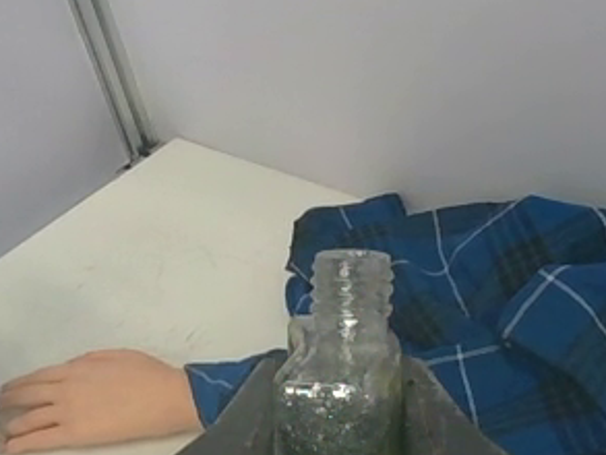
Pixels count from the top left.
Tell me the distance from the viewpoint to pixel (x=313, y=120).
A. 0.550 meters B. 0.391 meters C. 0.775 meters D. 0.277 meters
C
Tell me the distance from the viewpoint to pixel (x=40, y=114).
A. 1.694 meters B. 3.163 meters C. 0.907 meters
C
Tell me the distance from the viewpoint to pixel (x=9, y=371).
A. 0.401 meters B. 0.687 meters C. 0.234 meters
B
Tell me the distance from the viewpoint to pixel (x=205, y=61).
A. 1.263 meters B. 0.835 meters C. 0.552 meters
B
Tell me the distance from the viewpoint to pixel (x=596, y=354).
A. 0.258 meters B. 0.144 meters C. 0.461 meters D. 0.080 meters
C
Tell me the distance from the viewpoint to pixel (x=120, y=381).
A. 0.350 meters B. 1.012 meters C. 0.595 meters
C
